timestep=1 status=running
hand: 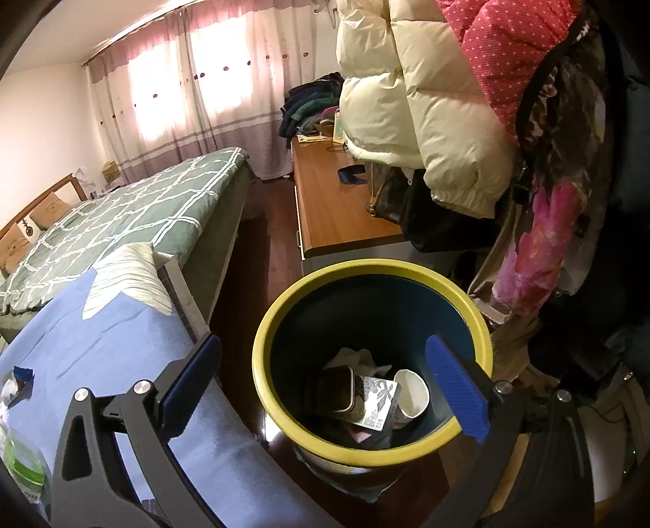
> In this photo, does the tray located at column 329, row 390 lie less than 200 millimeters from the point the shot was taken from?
no
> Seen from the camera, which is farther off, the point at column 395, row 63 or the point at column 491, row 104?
point at column 395, row 63
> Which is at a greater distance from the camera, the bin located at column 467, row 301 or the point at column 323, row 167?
point at column 323, row 167
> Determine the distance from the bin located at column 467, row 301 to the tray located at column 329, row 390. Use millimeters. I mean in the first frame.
210
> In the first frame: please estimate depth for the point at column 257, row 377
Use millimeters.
205
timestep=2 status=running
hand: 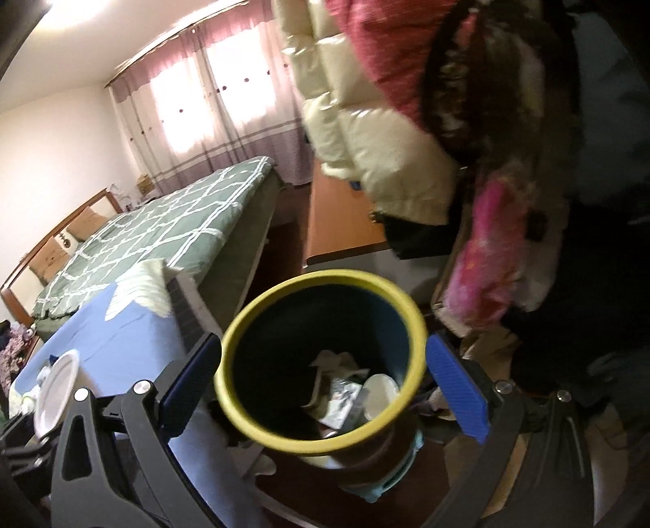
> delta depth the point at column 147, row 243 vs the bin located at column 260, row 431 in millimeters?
964
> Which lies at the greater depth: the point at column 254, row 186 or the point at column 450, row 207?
point at column 254, row 186
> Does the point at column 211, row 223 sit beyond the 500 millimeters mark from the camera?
yes
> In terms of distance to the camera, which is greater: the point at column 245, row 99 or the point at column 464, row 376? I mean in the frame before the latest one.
point at column 245, row 99
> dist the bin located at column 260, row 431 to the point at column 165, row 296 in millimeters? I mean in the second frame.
276
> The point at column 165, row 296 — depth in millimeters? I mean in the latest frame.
349
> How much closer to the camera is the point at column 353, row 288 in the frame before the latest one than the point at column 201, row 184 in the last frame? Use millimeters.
1605
